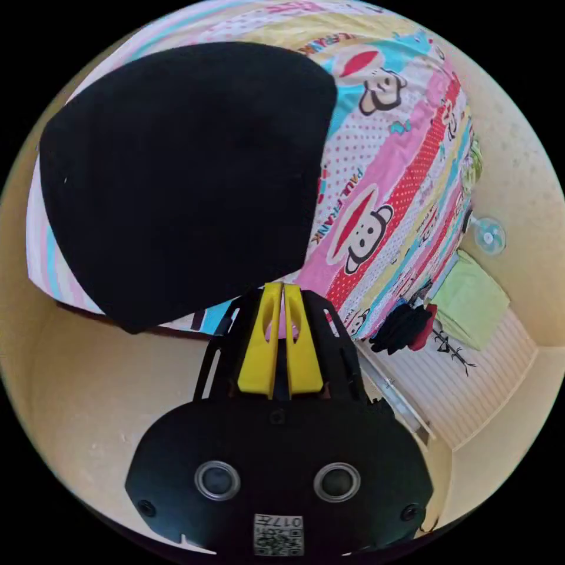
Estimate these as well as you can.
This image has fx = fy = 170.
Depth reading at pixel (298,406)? 50mm.
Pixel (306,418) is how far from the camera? 45mm.
